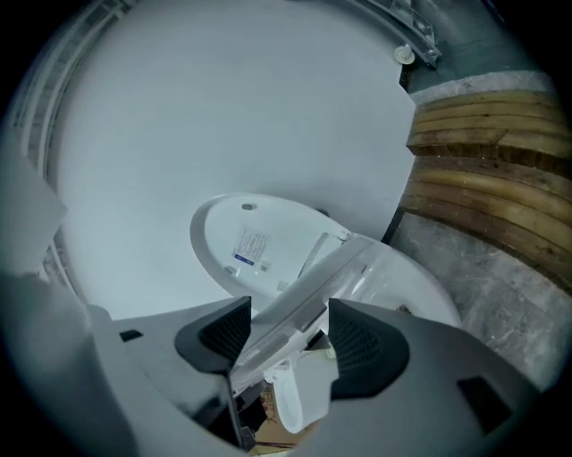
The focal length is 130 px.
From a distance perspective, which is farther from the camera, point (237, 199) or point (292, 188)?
point (292, 188)

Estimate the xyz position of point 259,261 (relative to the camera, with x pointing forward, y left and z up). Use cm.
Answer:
(50.0, 10.5, -12.2)

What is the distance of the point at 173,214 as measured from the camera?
1.539 ft

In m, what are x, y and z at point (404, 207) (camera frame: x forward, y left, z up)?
(0.615, -0.660, 0.127)

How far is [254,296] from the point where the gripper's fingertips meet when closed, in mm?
470

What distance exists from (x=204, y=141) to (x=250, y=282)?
583mm

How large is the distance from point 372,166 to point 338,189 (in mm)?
227

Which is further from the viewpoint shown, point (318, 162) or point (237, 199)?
point (318, 162)

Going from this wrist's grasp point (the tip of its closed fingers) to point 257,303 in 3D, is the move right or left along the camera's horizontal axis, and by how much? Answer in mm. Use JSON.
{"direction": "left", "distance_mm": 110}

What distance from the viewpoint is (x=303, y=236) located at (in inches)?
18.49

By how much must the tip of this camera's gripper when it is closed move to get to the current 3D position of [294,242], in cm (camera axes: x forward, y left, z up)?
(37.0, -3.3, 0.9)

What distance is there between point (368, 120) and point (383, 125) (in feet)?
0.341

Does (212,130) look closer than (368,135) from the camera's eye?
Yes

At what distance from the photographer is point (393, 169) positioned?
0.581 m

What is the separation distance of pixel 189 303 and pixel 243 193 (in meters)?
0.711

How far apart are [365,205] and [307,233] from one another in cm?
38.5

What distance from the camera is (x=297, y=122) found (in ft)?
1.463

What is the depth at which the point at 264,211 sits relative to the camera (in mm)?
449

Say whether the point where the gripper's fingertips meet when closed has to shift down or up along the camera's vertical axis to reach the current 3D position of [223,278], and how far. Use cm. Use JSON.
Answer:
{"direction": "down", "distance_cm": 13.8}

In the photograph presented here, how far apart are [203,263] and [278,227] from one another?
32.3 centimetres

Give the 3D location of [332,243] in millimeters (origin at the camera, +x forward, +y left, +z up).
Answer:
(472, -161, -48)

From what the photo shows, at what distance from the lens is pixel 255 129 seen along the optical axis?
430mm

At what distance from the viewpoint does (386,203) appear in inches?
25.08

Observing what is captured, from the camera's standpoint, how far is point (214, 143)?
0.416 meters

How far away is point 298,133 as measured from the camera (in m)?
0.462
